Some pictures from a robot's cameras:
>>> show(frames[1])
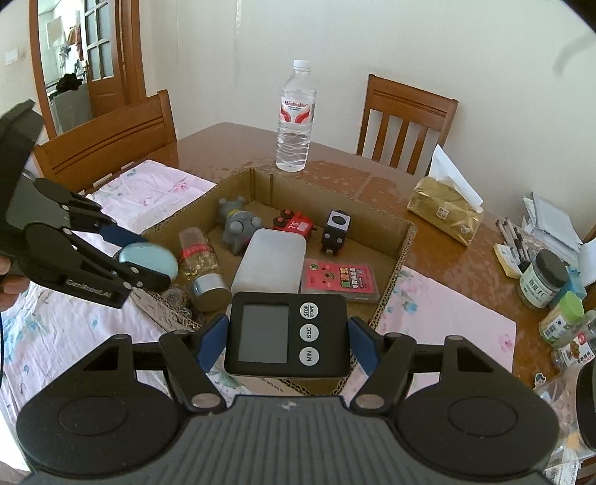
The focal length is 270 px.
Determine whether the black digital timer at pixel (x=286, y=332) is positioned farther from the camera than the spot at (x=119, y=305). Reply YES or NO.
NO
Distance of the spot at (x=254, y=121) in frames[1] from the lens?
142.0 centimeters
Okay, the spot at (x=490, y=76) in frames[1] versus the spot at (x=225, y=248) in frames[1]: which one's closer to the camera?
the spot at (x=225, y=248) in frames[1]
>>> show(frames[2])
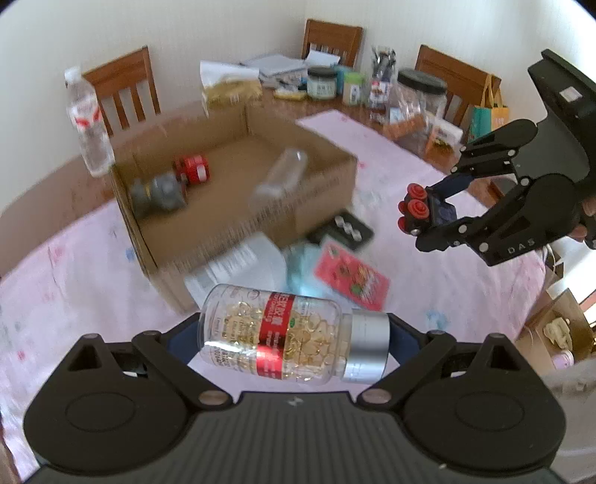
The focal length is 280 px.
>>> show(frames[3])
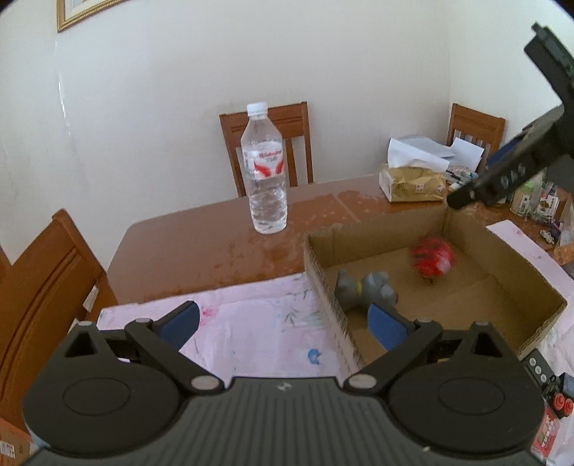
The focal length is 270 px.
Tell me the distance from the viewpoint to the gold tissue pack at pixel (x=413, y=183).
49.1 centimeters
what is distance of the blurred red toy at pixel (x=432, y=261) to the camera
29.4 centimeters
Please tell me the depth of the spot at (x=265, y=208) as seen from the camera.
44.6 centimeters
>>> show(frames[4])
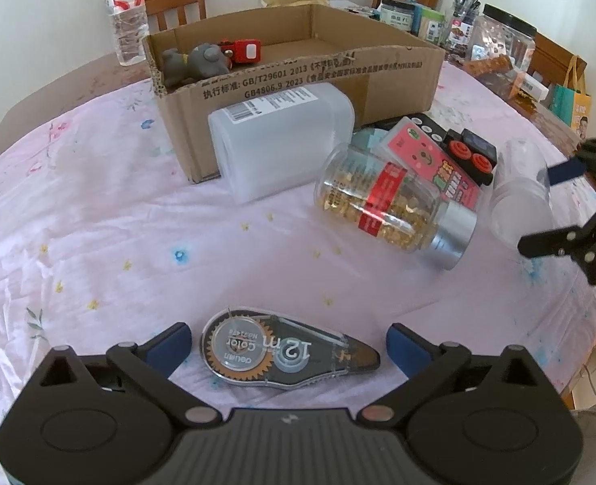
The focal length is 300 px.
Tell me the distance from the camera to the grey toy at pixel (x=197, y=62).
25.4 centimeters
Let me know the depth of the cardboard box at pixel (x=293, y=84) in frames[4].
18.4 centimeters
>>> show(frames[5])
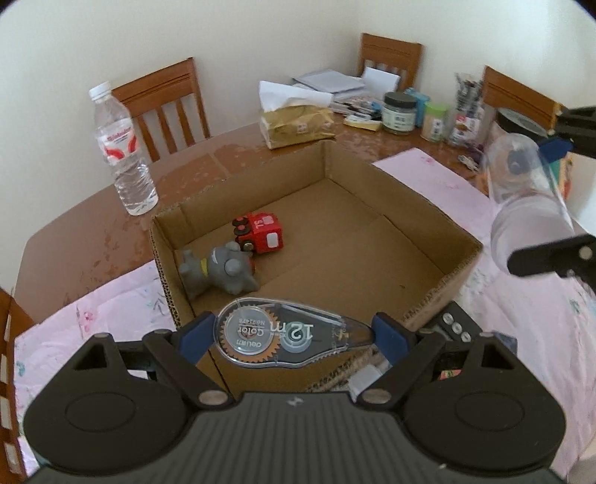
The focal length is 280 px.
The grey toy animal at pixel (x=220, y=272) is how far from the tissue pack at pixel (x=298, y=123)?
34.2 centimeters
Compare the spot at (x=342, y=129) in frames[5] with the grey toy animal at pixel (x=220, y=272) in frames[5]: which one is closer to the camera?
the grey toy animal at pixel (x=220, y=272) in frames[5]
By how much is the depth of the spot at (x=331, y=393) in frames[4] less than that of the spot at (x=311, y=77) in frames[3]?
90.8 centimeters
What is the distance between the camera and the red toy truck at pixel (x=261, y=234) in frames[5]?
28.6 centimeters
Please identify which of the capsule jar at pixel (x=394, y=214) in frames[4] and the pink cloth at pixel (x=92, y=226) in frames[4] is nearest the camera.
the capsule jar
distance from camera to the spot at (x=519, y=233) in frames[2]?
13.2 centimeters
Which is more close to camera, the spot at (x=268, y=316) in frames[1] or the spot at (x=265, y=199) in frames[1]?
the spot at (x=268, y=316) in frames[1]
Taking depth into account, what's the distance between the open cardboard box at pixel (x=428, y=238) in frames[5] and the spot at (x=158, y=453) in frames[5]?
28.8 centimeters
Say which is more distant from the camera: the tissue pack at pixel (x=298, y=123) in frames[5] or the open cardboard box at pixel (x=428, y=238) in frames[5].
the tissue pack
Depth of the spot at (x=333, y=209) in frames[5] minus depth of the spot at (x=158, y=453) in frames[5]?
31.3 centimeters
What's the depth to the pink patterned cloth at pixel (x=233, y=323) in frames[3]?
30.8 centimeters
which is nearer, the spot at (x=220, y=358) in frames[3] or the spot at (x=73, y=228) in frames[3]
the spot at (x=220, y=358) in frames[3]
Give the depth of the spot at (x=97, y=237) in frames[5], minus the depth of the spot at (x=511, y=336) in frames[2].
14.1 centimeters
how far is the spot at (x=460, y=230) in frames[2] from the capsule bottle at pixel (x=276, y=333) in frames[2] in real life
15.5 centimeters
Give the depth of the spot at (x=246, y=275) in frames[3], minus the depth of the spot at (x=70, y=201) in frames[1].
20.3 centimeters
